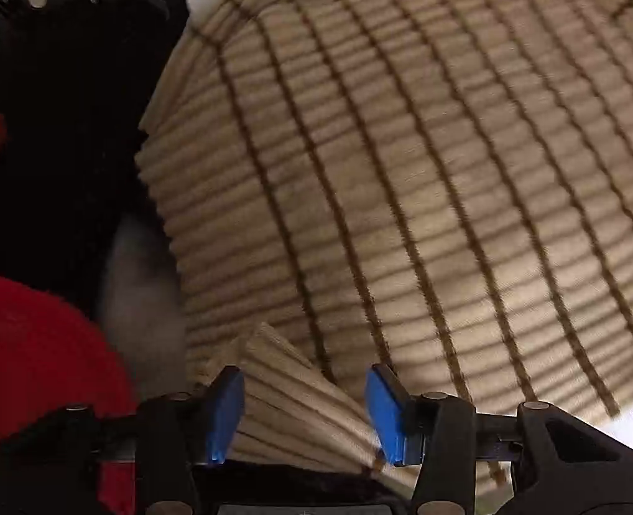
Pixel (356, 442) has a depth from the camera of 0.174 m.
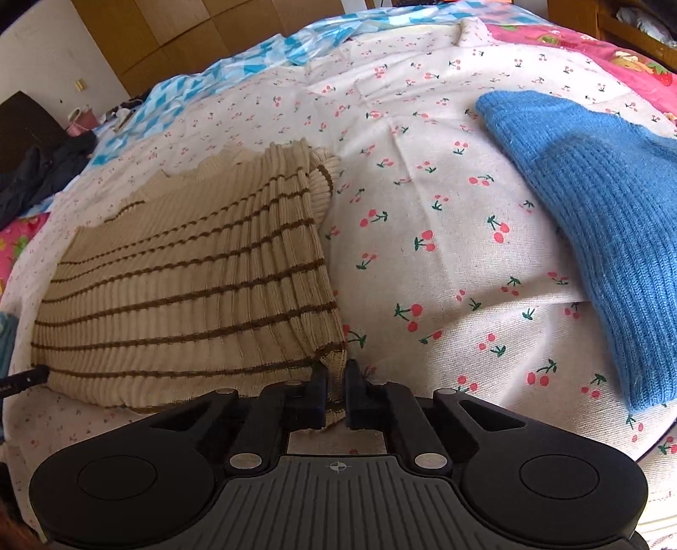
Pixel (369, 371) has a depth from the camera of 0.145 m.
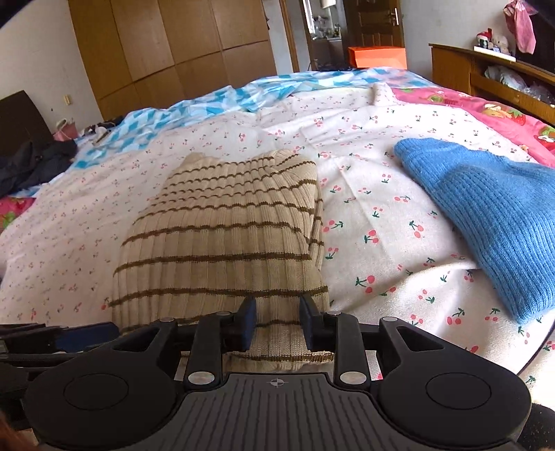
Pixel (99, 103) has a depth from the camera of 1.747 m.
